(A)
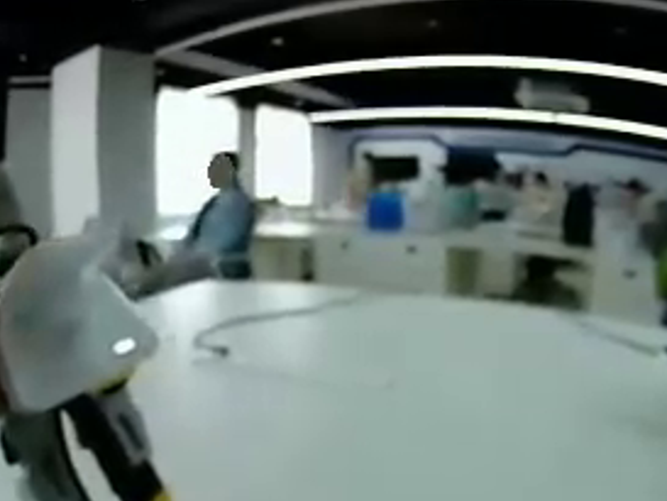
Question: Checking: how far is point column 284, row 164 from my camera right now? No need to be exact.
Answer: 18 ft

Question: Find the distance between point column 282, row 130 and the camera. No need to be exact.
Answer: 18 ft

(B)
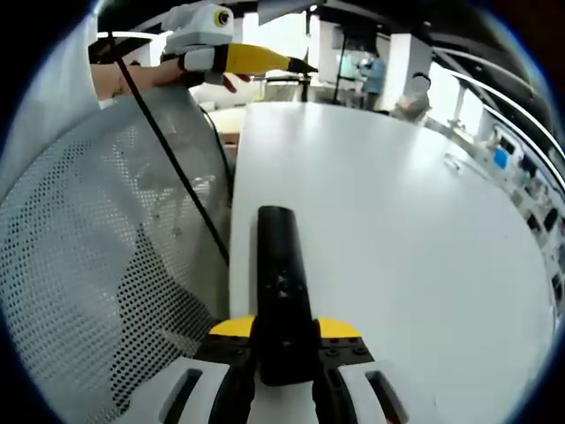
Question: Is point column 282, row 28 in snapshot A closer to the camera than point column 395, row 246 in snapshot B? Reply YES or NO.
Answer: NO

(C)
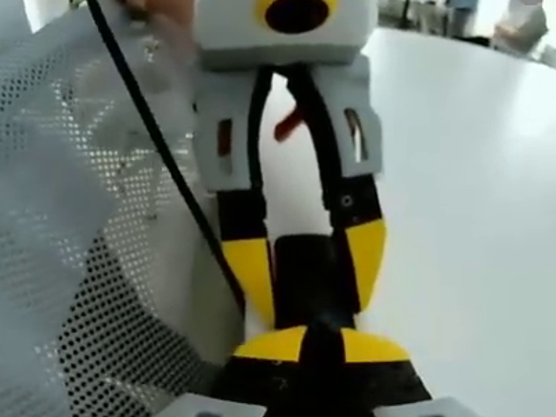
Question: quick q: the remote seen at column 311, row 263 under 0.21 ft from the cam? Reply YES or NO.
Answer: NO

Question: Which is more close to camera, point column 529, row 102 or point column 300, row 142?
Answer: Point column 300, row 142

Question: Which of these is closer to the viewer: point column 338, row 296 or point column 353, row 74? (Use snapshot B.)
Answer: Point column 338, row 296

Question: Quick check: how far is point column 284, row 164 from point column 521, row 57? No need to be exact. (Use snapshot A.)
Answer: 9 ft

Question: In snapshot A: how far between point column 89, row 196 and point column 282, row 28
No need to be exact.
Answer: 7 ft

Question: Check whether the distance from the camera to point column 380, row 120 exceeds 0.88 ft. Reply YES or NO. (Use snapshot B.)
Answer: YES

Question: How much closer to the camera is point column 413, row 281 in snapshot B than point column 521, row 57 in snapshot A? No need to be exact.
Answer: 14 ft

